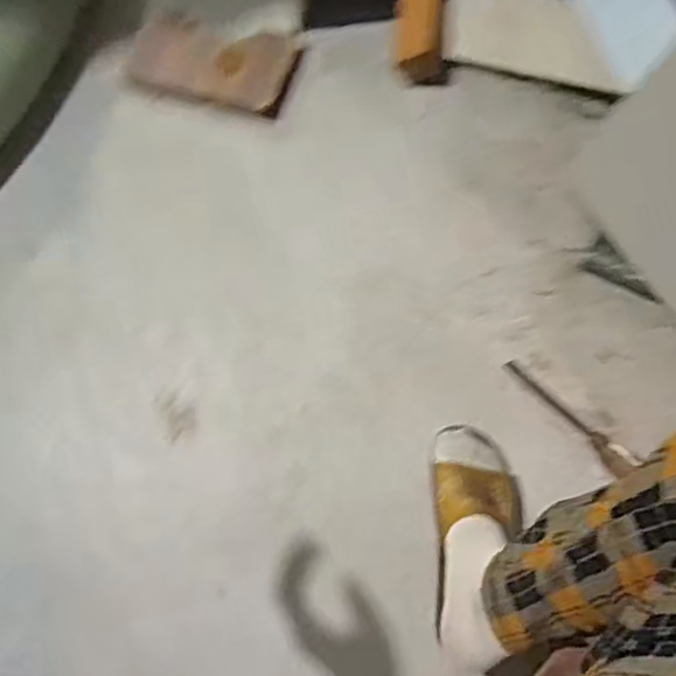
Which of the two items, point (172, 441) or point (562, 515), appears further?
point (172, 441)

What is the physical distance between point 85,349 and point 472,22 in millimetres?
619

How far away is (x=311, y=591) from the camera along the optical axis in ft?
2.256

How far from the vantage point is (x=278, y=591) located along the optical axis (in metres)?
0.689

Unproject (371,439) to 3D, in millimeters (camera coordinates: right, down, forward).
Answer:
(38, 112, 728)

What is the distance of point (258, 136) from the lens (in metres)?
0.841

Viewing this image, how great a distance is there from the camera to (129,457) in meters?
0.728

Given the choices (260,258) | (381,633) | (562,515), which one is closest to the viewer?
(562,515)

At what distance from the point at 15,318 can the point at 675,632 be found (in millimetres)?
720

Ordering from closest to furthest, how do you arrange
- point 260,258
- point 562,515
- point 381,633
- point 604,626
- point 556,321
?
point 604,626 < point 562,515 < point 381,633 < point 556,321 < point 260,258

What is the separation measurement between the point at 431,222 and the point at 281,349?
235mm

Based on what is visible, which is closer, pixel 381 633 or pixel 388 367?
pixel 381 633

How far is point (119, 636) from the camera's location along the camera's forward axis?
0.664m

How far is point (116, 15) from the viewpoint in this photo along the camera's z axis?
88.6cm

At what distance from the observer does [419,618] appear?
2.184ft

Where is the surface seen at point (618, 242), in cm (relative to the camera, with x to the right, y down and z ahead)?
(30.4, -10.4, 71.1)

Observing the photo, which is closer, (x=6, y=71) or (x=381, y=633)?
(x=381, y=633)

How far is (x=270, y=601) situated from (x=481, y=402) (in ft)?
1.011

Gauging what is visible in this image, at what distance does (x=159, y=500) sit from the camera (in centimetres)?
71.3

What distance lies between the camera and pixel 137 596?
2.230ft

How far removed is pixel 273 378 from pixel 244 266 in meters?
0.145

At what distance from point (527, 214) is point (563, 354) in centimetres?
17.2

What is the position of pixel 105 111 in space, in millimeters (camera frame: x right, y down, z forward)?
(-298, -291, 860)
